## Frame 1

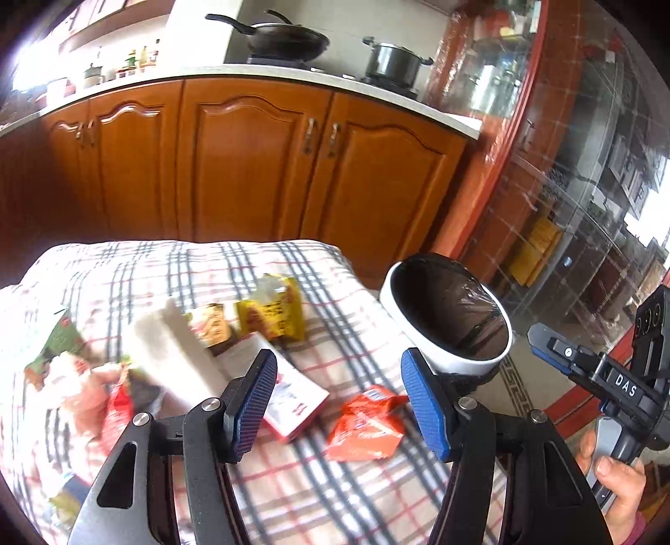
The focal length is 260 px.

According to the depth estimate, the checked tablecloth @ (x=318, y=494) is 14 centimeters from the camera.
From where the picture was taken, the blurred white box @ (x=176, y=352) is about 14 centimeters away.
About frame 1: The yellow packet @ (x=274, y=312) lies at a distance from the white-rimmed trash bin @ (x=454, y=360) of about 19 centimeters.
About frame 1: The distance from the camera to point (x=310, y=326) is 26 centimeters.
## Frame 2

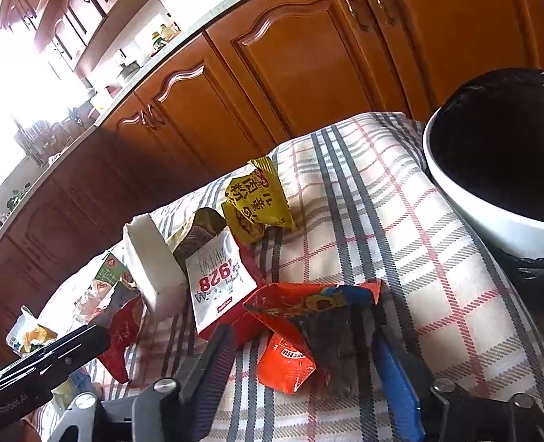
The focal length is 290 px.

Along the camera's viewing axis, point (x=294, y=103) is 82 centimeters out.
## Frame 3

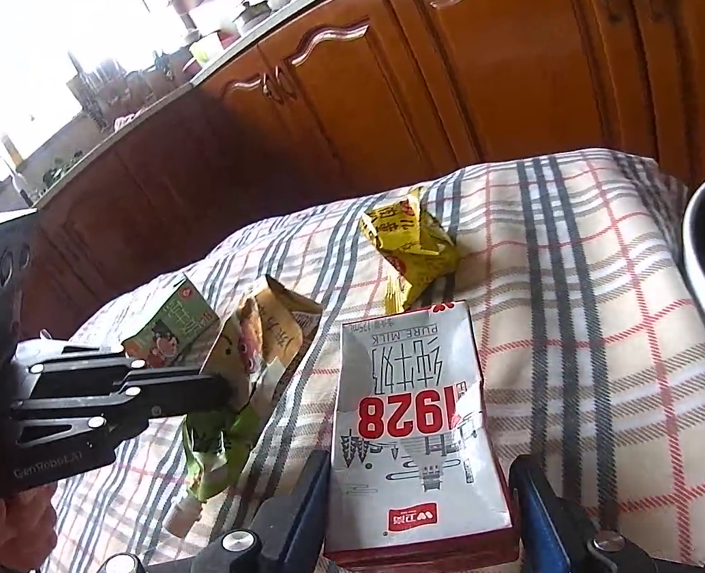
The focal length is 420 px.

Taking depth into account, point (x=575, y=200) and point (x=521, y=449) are 18 centimeters apart.
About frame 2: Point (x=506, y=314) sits 9 centimeters from the camera.
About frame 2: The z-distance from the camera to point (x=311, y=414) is 11 centimeters.
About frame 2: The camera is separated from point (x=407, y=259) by 15 centimeters.
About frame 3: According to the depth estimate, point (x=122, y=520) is 23 centimeters from the camera.
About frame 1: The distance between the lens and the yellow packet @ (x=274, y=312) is 22 centimeters.
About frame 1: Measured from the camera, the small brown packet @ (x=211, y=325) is 19 centimeters away.
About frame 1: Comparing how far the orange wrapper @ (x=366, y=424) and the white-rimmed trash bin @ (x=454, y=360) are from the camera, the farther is the white-rimmed trash bin.
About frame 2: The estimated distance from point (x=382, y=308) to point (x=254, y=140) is 93 centimeters.
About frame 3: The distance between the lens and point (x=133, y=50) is 149 centimeters.
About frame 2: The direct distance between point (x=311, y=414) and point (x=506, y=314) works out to 10 centimeters.
